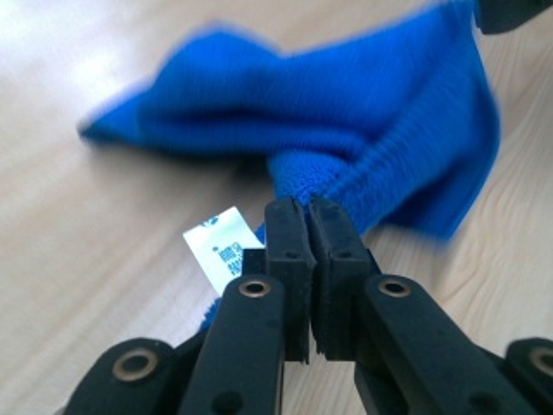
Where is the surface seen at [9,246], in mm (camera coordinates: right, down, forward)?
(-122, 18, 166)

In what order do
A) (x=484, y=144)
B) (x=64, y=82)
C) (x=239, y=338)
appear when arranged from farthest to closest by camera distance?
(x=64, y=82), (x=484, y=144), (x=239, y=338)

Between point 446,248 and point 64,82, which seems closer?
point 446,248

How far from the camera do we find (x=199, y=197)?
19.1 centimetres

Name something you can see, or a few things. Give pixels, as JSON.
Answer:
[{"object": "small white label", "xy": [220, 248]}]

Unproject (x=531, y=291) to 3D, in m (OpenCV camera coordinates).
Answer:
(0.120, 0.039, 0.179)

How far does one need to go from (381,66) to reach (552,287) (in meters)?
0.13

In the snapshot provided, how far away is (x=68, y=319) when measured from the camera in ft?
0.49

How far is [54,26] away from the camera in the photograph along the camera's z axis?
0.863ft

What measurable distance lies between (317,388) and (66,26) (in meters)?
0.29

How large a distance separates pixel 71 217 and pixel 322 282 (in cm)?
14.6

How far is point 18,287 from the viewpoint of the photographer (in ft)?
0.51

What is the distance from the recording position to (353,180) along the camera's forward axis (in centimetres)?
14.1

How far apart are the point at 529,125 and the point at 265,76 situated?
19.4 centimetres

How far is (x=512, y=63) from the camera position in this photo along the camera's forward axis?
0.954ft

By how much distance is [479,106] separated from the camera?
163 mm

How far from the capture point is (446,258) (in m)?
0.18

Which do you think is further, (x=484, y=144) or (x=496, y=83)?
(x=496, y=83)
